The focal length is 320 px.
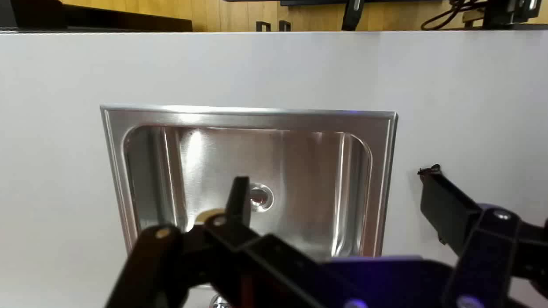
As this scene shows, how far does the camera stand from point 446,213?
137mm

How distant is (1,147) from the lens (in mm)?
614

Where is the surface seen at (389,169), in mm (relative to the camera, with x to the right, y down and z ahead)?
(182, 24, 503)

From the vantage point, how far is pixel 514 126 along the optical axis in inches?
17.77

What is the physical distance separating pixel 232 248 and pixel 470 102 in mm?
470

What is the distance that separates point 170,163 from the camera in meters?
0.663

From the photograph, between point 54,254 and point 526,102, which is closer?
point 526,102

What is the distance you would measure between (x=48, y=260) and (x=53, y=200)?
0.160 m

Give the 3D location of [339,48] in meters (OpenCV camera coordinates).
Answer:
(0.093, -0.152, 0.457)

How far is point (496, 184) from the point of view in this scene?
0.481 metres

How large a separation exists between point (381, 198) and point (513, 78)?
0.245 m

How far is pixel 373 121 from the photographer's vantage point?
480mm

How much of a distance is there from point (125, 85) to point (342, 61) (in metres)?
0.351

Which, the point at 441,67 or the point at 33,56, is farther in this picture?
the point at 33,56

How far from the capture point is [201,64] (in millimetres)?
496

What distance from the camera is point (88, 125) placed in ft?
1.860
